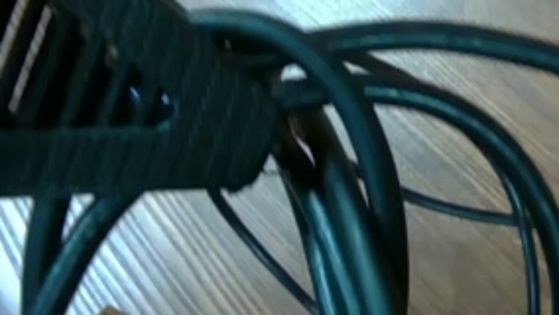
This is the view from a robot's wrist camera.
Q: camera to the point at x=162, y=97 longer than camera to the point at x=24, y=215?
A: No
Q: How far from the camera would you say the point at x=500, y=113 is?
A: It's 32.5 cm away.
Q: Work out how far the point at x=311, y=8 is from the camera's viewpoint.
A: Somewhere near 37.9 cm.
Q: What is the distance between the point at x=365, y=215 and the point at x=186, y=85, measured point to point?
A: Straight line: 3.3 cm.
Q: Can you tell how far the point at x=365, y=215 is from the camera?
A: Depth: 9.7 cm.
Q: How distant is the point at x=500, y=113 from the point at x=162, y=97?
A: I get 26.2 cm.
